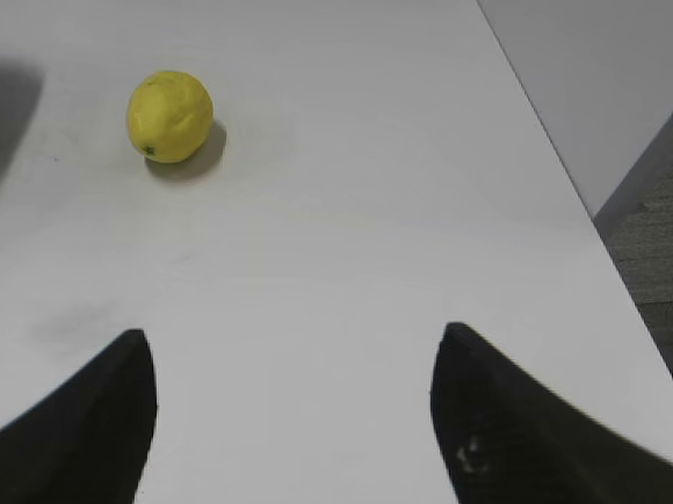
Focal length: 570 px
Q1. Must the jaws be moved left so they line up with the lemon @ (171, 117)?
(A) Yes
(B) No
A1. (A)

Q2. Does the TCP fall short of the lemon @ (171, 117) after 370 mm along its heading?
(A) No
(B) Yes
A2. (A)

